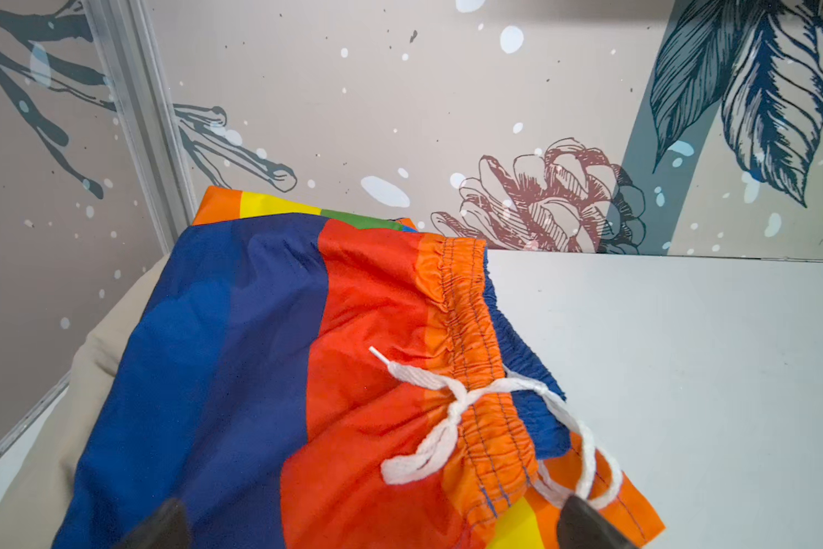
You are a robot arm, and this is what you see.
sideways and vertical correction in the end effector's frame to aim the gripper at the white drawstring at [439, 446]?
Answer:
3.1 cm to the right and 3.6 cm down
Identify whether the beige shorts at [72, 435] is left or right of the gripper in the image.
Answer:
left
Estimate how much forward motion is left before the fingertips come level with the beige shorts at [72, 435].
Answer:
8.6 cm
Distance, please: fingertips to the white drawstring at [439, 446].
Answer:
7.2 cm
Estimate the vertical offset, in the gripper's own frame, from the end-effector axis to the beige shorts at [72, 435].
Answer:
6.0 cm down
